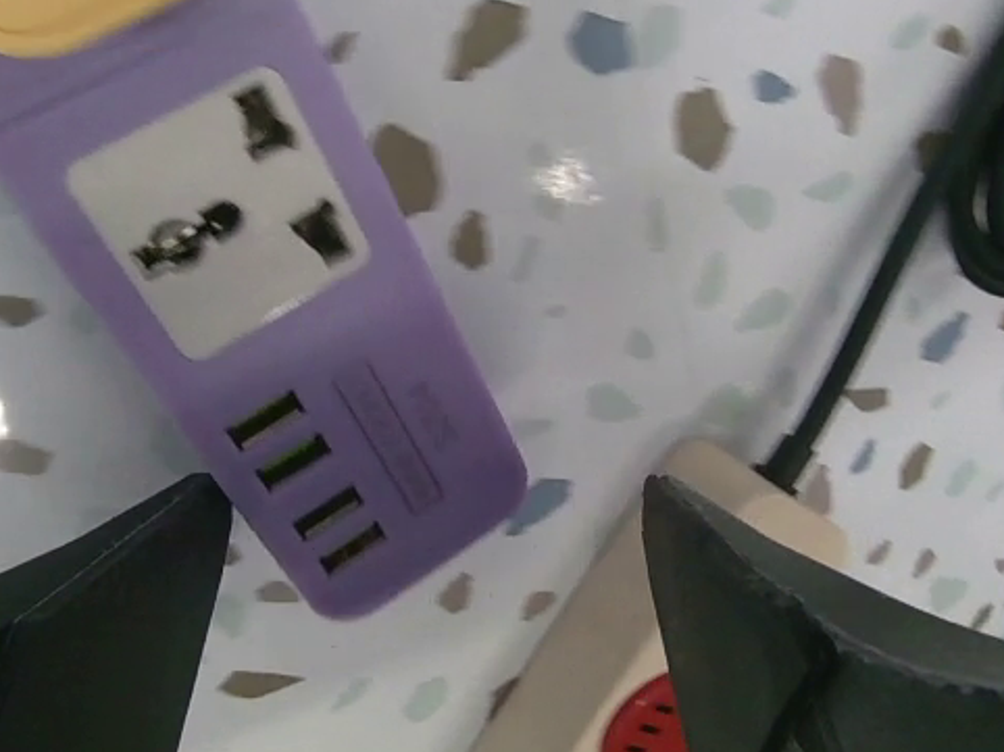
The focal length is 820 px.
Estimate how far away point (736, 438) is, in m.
0.22
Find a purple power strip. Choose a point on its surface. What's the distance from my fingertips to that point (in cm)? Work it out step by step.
Where the fingertips would meet: at (432, 488), depth ≈ 14.8 cm
Purple power strip: at (350, 394), depth ≈ 13.7 cm
Forward = object depth - fingertip depth = 13.7 - 14.8 = -1.1 cm
Right of the fingertips ≈ -1.3 cm
Down from the fingertips ≈ -1.8 cm
Total distance = sqrt(forward^2 + right^2 + down^2) = sqrt((-1.1)^2 + (-1.3)^2 + (-1.8)^2) = 2.5 cm
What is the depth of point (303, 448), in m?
0.14
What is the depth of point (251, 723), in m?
0.19
